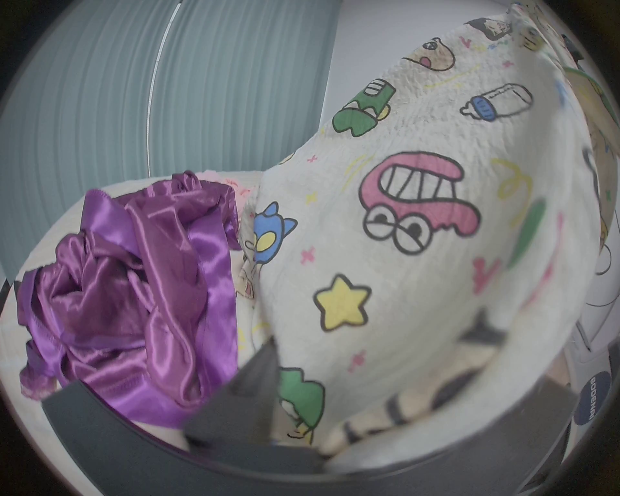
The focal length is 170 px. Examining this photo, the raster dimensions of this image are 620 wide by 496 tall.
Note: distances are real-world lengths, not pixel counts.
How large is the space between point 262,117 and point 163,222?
159.8 cm

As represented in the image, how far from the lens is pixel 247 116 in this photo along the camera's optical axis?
110.5 centimetres

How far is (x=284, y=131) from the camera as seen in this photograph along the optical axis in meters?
1.435

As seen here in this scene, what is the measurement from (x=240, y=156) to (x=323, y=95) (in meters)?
1.190

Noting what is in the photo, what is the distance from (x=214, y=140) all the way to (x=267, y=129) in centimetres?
49.7

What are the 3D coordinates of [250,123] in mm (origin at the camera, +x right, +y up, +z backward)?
(-482, 1044, -1157)

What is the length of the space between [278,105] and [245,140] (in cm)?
48.4

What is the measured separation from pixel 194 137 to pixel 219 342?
140.6 cm

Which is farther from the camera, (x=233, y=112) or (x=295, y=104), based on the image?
(x=295, y=104)

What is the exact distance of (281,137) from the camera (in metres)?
1.443

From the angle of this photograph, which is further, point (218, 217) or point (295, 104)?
point (295, 104)

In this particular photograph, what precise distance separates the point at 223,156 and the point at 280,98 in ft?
2.486

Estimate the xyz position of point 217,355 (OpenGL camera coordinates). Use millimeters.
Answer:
(-54, -63, -81)

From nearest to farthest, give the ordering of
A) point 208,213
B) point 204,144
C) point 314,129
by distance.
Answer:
point 208,213
point 204,144
point 314,129

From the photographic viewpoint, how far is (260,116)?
117.7 centimetres

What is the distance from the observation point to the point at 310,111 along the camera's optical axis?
58.72 inches

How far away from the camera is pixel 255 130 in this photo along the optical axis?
3.986 ft

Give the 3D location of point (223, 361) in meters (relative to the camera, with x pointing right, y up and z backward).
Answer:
(-0.050, -0.067, -0.080)

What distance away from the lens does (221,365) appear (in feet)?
0.258

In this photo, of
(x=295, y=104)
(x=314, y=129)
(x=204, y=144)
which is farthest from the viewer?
(x=314, y=129)

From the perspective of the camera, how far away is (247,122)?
1131mm

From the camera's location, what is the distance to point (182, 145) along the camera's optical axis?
880 mm
